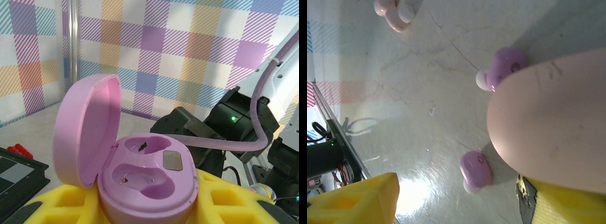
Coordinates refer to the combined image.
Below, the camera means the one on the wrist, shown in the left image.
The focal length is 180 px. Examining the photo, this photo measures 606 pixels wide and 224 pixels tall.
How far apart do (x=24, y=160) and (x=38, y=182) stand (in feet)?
0.187

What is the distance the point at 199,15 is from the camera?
63.2cm

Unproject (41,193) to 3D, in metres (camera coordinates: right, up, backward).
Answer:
(-0.206, -0.159, -0.354)

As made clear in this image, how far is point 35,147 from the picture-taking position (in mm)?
477

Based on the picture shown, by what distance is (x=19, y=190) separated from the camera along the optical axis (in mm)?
315

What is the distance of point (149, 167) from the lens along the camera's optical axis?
0.244 feet

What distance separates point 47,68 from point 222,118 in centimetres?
67.4

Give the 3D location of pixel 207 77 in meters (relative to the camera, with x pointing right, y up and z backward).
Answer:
(0.230, 0.135, -0.696)

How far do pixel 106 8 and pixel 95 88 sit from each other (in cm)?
77.2

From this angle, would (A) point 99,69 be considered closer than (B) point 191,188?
No

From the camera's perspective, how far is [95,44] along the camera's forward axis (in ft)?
2.526

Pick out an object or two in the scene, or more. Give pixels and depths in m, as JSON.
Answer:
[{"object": "lilac charging case", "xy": [150, 181], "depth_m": 0.073}]

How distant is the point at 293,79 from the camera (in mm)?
234

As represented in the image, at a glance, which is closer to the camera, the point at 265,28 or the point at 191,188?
the point at 191,188

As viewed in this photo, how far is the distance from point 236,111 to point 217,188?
0.695 feet

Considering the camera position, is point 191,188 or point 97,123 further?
point 97,123

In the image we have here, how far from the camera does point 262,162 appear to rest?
0.566 metres

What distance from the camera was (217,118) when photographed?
270 mm
